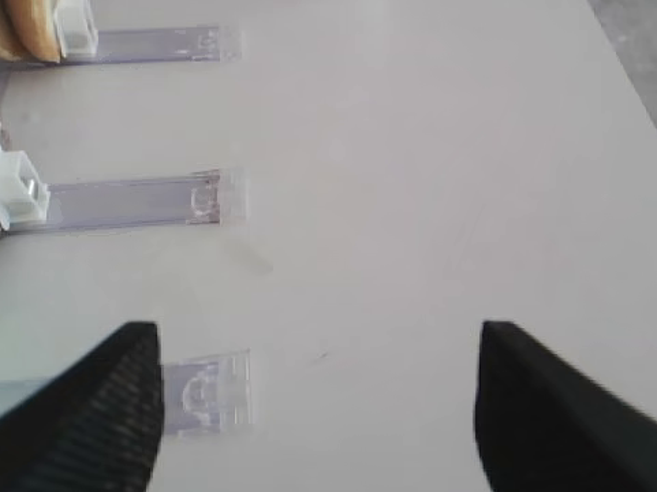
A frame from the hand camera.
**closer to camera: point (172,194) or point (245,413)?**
point (245,413)

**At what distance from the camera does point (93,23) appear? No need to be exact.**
19 in

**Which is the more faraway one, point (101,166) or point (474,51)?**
point (474,51)

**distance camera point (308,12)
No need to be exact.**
20 in

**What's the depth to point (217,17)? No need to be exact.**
20 in

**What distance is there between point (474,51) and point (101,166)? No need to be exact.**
11 in

